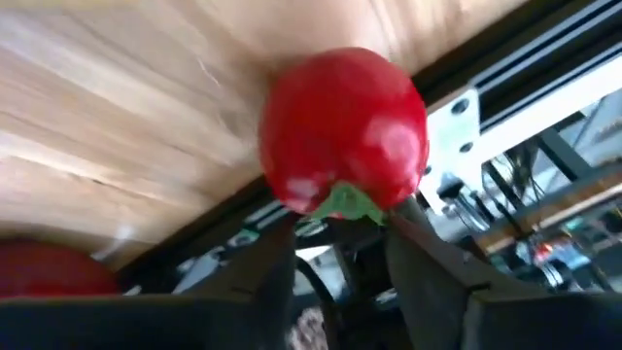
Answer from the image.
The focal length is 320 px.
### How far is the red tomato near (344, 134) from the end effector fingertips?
35 millimetres away.

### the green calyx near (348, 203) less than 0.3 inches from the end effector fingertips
No.

